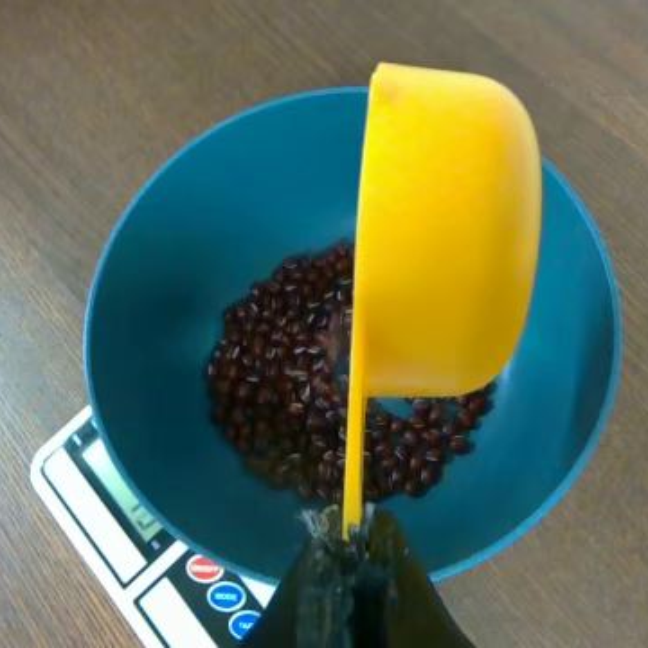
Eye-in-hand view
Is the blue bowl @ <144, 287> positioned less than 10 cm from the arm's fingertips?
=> no
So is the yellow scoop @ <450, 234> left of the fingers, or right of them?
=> right
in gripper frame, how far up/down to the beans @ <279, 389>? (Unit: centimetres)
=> 5.1 down
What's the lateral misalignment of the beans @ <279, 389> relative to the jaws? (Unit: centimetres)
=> 3.4 left
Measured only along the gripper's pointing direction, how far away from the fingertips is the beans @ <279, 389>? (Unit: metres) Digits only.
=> 0.131
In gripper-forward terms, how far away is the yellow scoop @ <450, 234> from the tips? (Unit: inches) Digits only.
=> 1.0
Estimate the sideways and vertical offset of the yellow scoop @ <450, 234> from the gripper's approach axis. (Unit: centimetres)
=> 1.5 right and 4.4 up
